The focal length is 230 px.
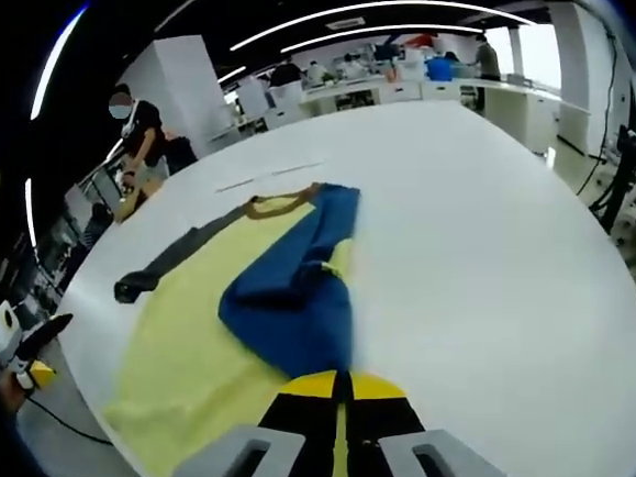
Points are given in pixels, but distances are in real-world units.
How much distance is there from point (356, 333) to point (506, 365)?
0.400 ft

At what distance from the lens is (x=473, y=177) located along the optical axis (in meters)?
0.283

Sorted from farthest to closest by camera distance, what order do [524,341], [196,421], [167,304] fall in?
[167,304]
[196,421]
[524,341]

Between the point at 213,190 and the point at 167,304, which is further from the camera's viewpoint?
the point at 213,190

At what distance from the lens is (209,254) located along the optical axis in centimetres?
32.7

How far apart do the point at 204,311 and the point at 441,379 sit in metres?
0.246

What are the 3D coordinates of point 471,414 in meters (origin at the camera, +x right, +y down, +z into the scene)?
(0.097, 0.111, 0.091)

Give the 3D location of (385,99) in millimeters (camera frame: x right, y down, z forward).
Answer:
(590, -1333, 1853)

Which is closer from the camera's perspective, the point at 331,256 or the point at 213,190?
the point at 331,256

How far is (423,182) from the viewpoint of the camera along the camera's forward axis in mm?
304

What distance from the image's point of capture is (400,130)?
1.696 feet

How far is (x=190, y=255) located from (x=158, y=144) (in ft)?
4.687

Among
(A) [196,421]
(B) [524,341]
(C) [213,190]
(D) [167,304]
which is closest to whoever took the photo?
(B) [524,341]

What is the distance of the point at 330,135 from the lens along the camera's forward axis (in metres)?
0.618

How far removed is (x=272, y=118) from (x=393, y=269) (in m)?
2.402

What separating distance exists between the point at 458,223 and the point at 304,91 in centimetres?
254.4

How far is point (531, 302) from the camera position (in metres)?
0.128

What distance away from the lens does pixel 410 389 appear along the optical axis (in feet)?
0.402

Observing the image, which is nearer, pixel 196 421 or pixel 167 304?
pixel 196 421

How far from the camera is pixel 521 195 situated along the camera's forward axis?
0.741 ft

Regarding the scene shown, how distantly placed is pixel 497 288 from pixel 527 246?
7.5cm

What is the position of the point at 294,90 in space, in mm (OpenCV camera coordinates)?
(-268, -1538, 2058)

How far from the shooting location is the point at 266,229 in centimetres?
32.3
